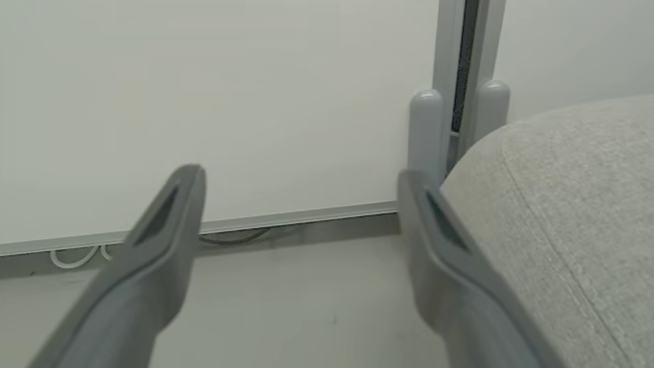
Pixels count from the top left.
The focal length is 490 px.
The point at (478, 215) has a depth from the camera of 29 cm.
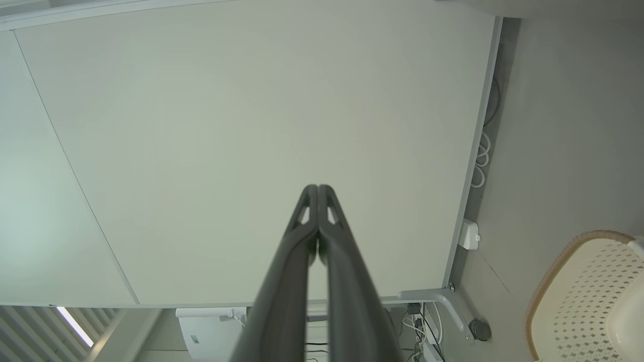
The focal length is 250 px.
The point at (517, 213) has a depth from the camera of 62 cm.
